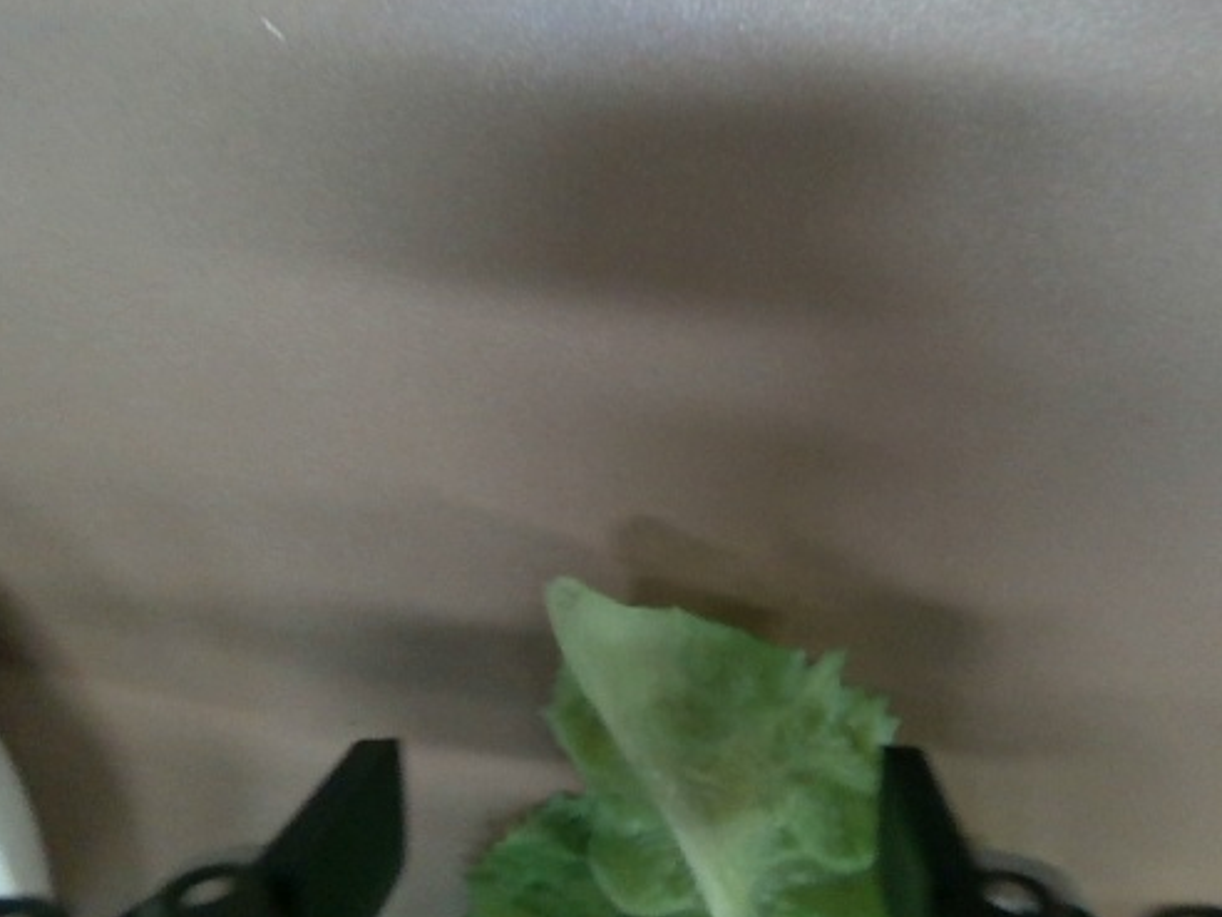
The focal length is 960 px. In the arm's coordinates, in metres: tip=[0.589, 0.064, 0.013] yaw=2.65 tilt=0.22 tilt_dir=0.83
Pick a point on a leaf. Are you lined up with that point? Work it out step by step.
Leaf: pixel (694, 826)
Going straight down, the gripper lands at: (648, 781)
Offset right in the picture: about 0.008 m
Offset up in the picture: about -0.006 m
Picture right, in the arm's axes = (cos(yaw), sin(yaw)) = (cos(2.65), sin(2.65)) = (-0.882, 0.472)
Picture up, in the arm's axes = (-sin(yaw), cos(yaw)) = (-0.472, -0.882)
Move = offset right * picture right + offset up * picture up = 0.008 * (-0.882, 0.472) + (-0.006) * (-0.472, -0.882) = (-0.004, 0.009) m
New position = tip + move = (0.589, 0.064) + (-0.004, 0.009) = (0.585, 0.073) m
Length of the move = sqrt((-0.004)^2 + 0.009^2) = 0.010 m
Lined up (within 0.02 m)? 0.010 < 0.02, so yes
